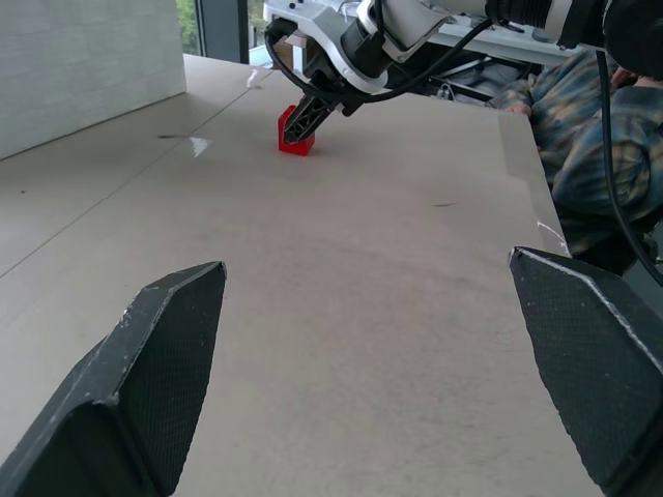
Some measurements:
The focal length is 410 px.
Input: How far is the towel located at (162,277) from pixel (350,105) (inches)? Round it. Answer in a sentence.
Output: I can't spot any towel.
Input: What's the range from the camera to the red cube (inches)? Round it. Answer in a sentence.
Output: It's about 17 inches away.
